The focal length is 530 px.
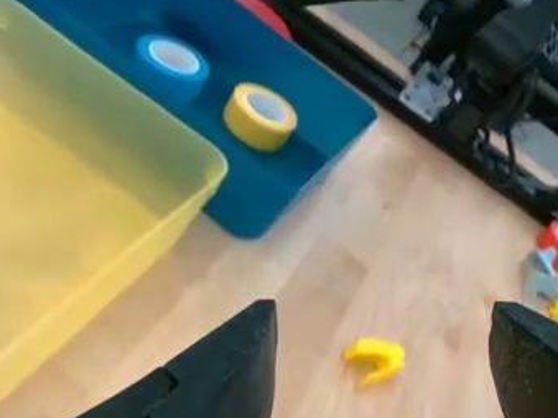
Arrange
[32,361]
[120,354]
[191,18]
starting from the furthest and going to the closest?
1. [191,18]
2. [120,354]
3. [32,361]

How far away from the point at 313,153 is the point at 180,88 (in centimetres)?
13.5

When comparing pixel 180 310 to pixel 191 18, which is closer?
pixel 180 310

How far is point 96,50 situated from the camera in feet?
1.167

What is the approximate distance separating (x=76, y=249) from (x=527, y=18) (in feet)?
1.699

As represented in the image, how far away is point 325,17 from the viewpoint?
0.744 metres

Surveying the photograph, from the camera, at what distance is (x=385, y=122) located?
2.080ft

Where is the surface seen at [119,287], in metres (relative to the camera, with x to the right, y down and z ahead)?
(-0.084, 0.042, 0.292)

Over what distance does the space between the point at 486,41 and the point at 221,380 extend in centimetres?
59.8

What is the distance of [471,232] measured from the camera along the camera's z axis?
540 mm

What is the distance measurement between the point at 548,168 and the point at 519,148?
61mm

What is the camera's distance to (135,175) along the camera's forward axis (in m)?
0.365

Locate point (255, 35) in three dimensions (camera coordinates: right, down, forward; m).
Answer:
(-0.020, -0.161, 0.503)

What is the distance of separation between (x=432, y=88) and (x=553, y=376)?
0.700m

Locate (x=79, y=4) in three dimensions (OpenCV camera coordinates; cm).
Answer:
(-15.9, -16.5, 45.1)

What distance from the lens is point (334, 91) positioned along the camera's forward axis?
486 mm

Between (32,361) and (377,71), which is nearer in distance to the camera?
(32,361)

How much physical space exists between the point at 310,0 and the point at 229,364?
0.310 metres

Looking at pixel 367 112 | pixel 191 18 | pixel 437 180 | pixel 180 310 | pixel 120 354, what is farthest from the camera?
pixel 437 180

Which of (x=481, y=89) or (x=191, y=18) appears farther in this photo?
(x=481, y=89)

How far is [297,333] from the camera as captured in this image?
0.348 metres

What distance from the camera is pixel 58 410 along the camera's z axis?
255mm

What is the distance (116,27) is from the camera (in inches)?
19.76
